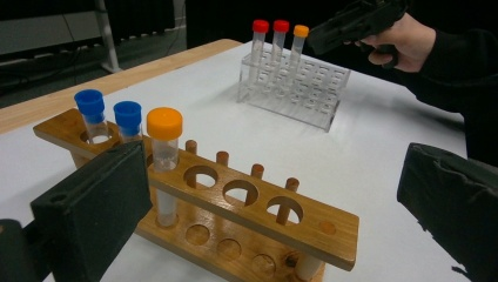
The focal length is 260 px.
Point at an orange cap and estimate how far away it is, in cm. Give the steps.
Position in the image: (165, 120)
Edges: (147, 123), (181, 123)
Size in the image = 181 - 147 = 34 px
True size ≈ 1.9 cm
Distance from the camera = focal length · true size / size in the image = 260 · 1.9 / 34 = 14.5 cm
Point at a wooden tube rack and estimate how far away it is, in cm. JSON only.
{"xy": [248, 244], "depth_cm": 21.3}
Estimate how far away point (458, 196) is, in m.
0.07
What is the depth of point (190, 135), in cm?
34.1
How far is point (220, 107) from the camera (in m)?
0.40
